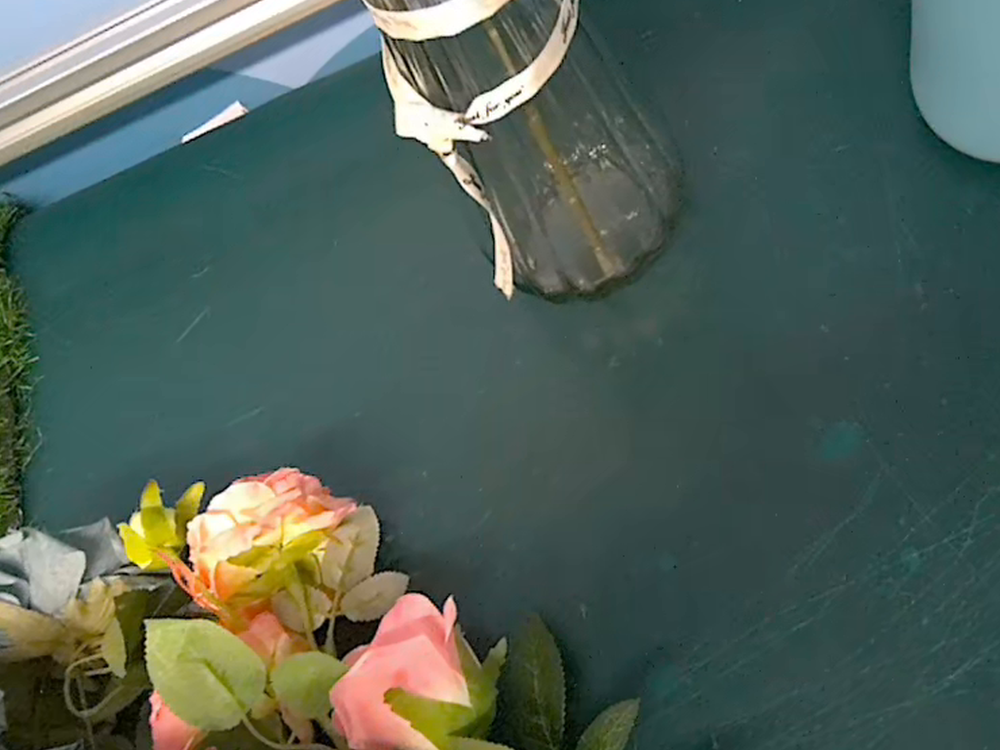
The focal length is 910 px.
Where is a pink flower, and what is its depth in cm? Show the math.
Position in the image: (414, 657)
Edges: (346, 670), (468, 683)
Span in pixels = sqrt((468 - 346)**2 + (683 - 670)**2) = 123 px
Physical span ~ 4.7 cm
Depth = focal length * physical span / span in pixels = 910 * 4.7 / 123 = 34.8 cm
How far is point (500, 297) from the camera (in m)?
0.464
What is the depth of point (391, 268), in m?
0.494
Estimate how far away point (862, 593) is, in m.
0.358
